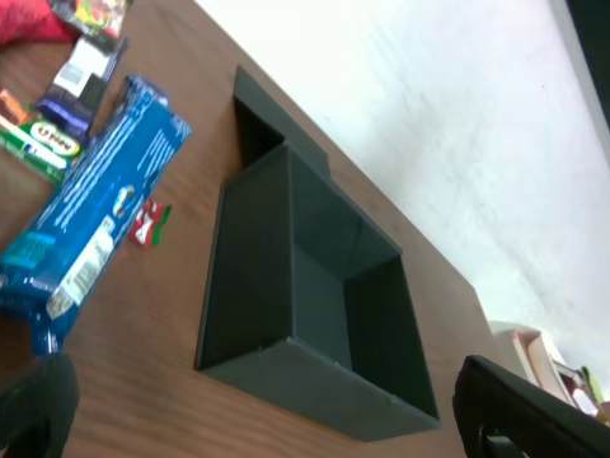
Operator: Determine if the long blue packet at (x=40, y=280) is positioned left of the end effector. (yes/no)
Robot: yes
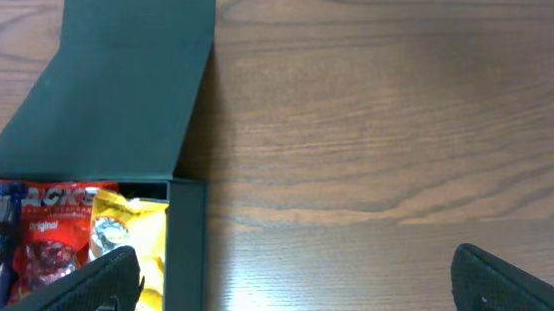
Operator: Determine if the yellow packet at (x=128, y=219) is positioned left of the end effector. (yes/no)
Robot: yes
